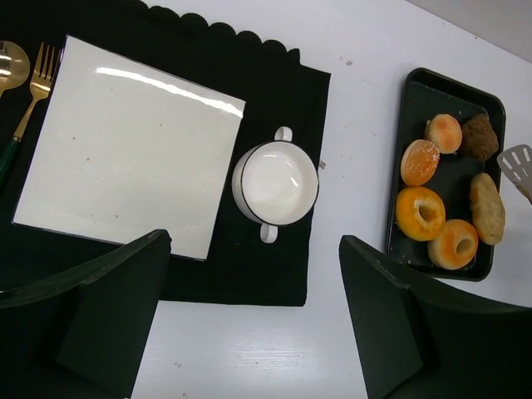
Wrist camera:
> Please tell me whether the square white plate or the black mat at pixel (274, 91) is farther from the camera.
The black mat is more distant.
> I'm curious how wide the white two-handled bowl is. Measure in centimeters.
Close to 11.1 centimeters.
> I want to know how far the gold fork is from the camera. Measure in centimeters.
35.5 centimeters, roughly.
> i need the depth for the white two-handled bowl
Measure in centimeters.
I'd say 44.0 centimeters.
